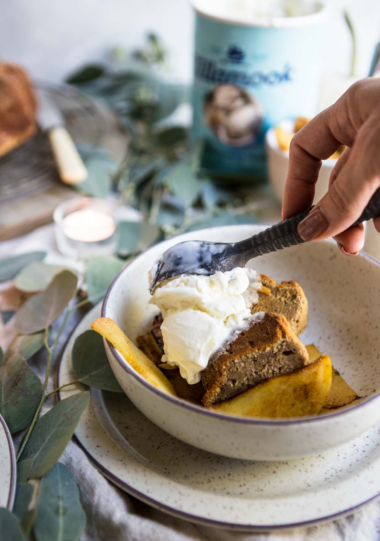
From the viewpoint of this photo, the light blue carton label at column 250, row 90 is 0.670 metres away.
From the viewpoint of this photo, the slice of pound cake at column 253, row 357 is 0.459 metres away.
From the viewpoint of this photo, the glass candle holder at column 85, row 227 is 0.644 metres away.
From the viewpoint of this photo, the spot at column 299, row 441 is 0.427 metres away.
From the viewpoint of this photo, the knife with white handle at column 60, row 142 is 0.709 metres away.
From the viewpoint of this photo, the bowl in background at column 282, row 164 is 0.650 metres away.
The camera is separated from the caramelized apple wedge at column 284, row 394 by 0.452 metres.
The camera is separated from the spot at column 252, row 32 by 0.643 metres.
